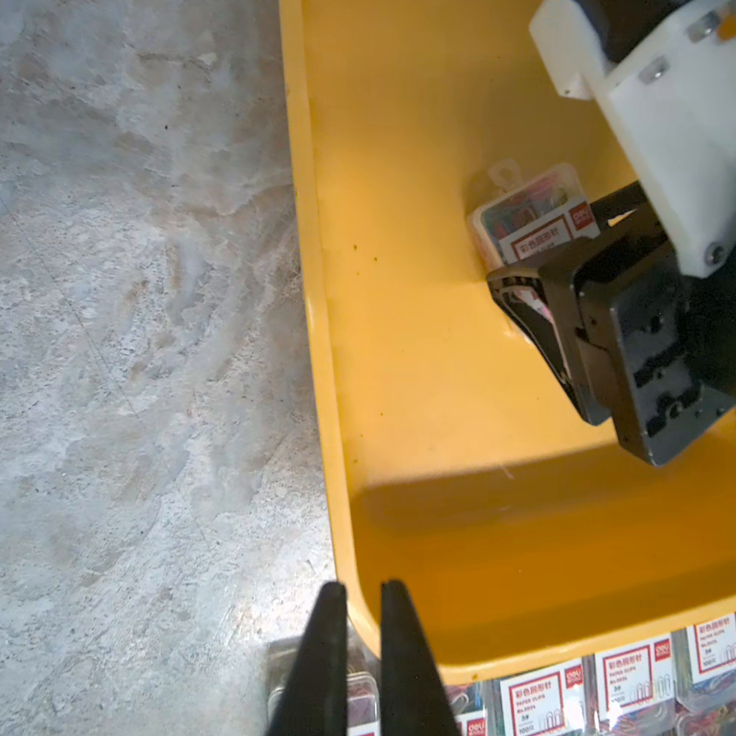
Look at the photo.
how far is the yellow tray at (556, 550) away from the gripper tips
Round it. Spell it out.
nineteen centimetres

